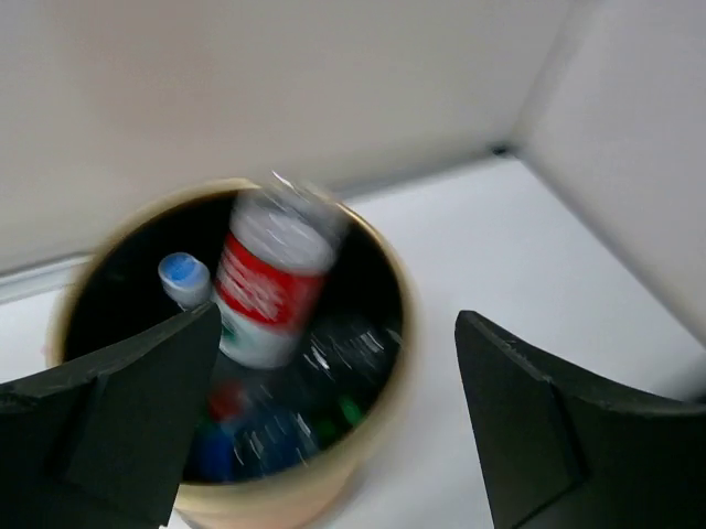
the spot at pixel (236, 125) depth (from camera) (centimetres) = 53.0
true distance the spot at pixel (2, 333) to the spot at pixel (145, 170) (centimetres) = 25.3
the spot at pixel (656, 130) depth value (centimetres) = 60.8
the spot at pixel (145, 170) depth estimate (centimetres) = 52.9
